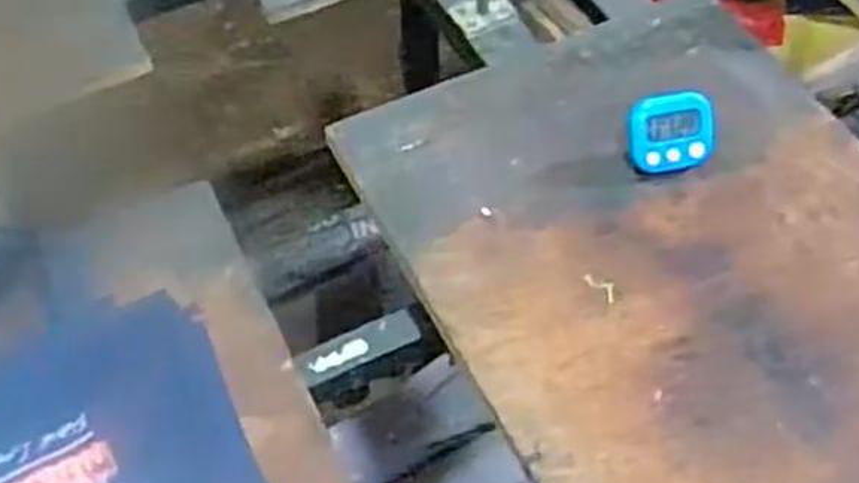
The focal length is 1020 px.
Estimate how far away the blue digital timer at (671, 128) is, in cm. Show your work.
Edges: (625, 134), (717, 134)
Actual size ~ 7.5 cm
Apparent size = 717 - 625 = 92 px
Distance from the camera = focal length * actual size / apparent size = 1020 * 7.5 / 92 = 83.2 cm
